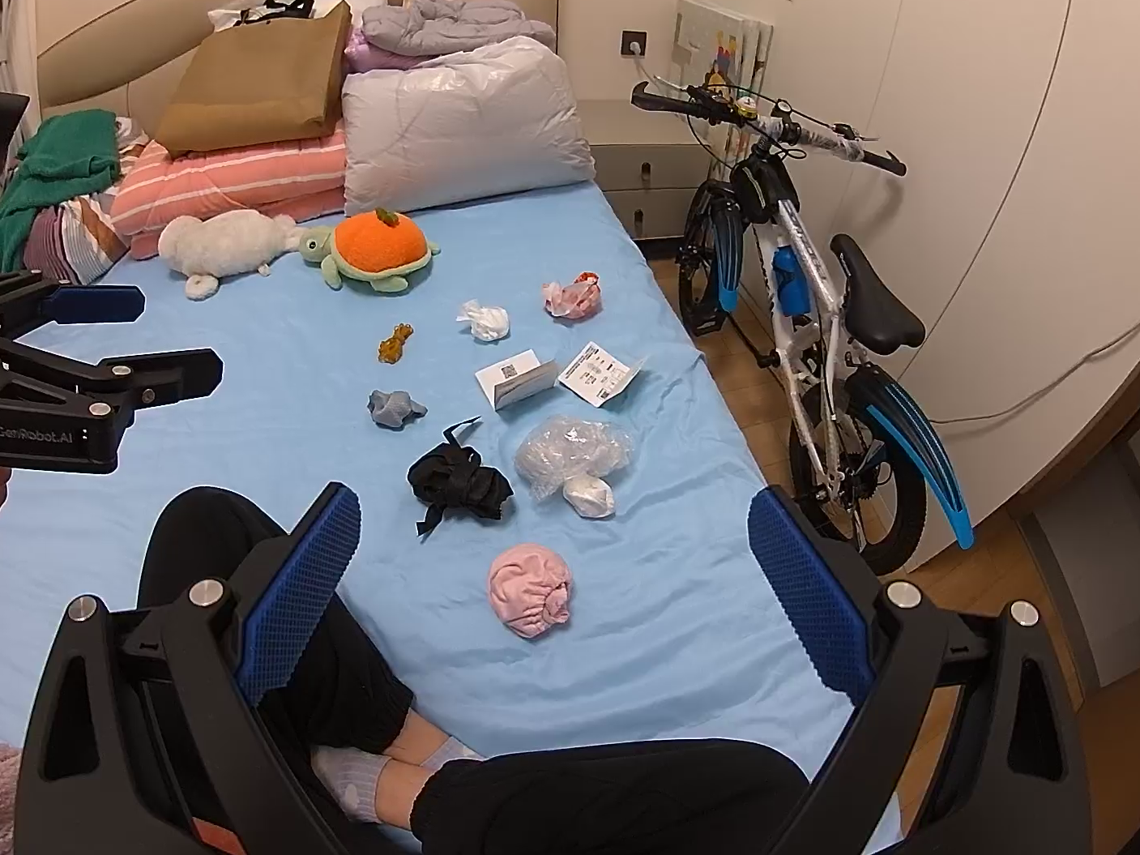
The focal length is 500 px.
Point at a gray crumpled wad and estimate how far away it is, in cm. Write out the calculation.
Location: (394, 408)
Edge pixels: (368, 409), (426, 411)
Apparent size = √((426 − 368)² + (411 − 409)²) = 58 px
Physical size ≈ 7.6 cm
Distance from the camera = focal length × physical size / apparent size = 500 × 7.6 / 58 = 65.5 cm
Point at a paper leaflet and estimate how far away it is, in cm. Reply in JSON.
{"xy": [599, 373], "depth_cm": 69.2}
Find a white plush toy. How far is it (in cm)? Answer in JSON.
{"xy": [227, 241], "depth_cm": 77.5}
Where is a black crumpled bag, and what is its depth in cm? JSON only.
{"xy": [459, 478], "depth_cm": 51.2}
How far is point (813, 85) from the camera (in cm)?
101.0
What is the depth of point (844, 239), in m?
0.759
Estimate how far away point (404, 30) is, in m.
0.800
